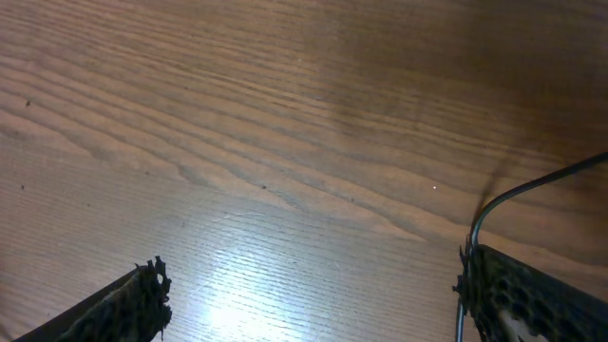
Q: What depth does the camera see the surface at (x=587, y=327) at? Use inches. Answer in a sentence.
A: The camera sees the surface at (x=587, y=327) at a depth of 2.2 inches.
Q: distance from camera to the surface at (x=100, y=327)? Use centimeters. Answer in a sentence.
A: The estimated depth of the surface at (x=100, y=327) from the camera is 6.6 centimeters.
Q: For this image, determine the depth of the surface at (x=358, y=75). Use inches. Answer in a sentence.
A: The surface at (x=358, y=75) sits 9.6 inches from the camera.
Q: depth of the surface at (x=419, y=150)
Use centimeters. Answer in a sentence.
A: In this image, the depth of the surface at (x=419, y=150) is roughly 24.3 centimeters.
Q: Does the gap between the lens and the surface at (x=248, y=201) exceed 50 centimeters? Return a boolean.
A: False
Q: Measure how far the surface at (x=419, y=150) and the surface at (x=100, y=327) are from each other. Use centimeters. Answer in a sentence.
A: In the real scene, the surface at (x=419, y=150) and the surface at (x=100, y=327) are separated by 22.9 centimeters, point to point.
